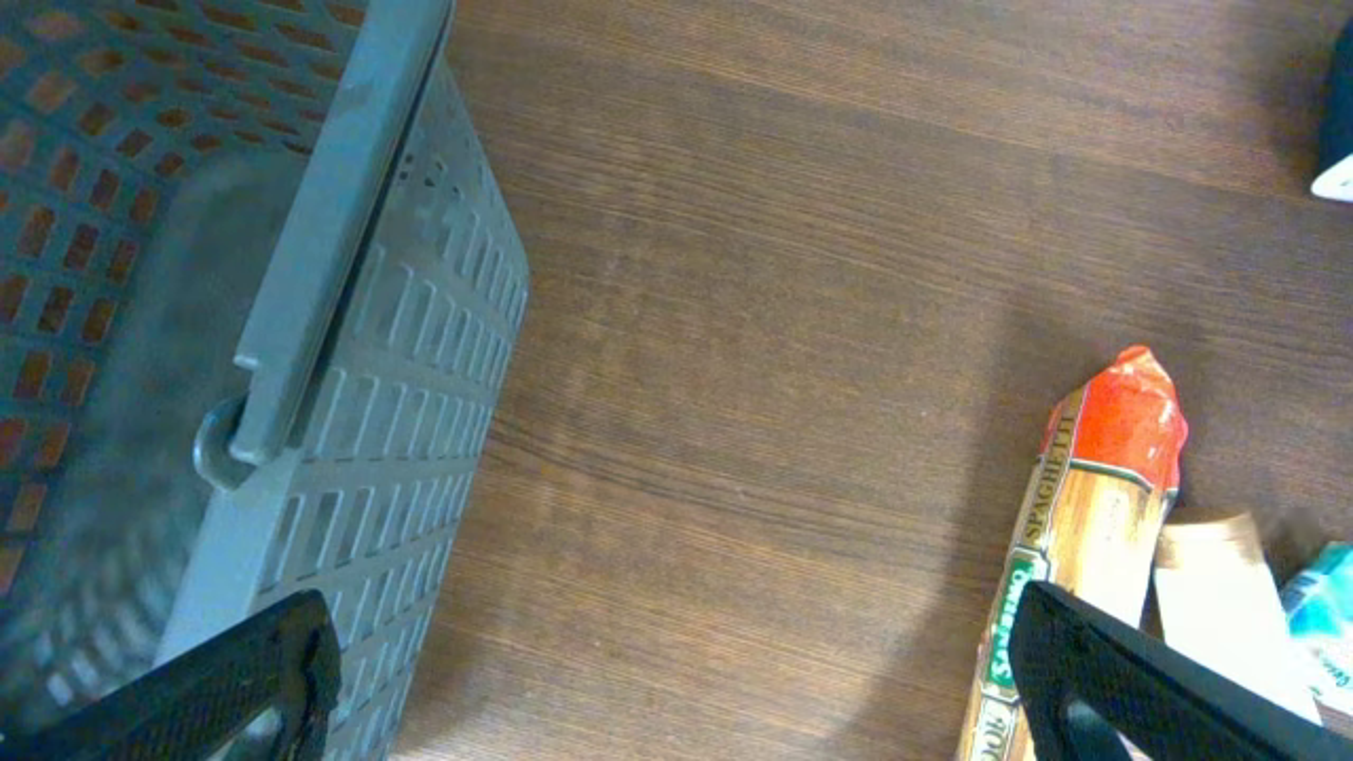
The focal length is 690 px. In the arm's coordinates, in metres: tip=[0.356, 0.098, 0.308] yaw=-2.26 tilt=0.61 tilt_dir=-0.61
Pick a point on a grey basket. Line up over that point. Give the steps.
Grey basket: at (299, 256)
Going straight down, the gripper lands at: (706, 521)
Gap right in the picture ≈ -0.082 m
Gap up in the picture ≈ 0.066 m
Picture right, in the arm's axes = (cos(yaw), sin(yaw)) = (cos(-2.26), sin(-2.26)) = (-0.636, -0.772)
Picture up, in the arm's axes = (-sin(yaw), cos(yaw)) = (0.772, -0.636)
Move = gap right × picture right + gap up × picture up = -0.082 × (-0.636, -0.772) + 0.066 × (0.772, -0.636) = (0.103, 0.021) m
Target = tip + move = (0.356, 0.098) + (0.103, 0.021) = (0.459, 0.119) m
Length of the move = √(0.103² + 0.021²) = 0.105 m
Lined up before the move (within 0.02 m)? 0.105 ≥ 0.02, so no
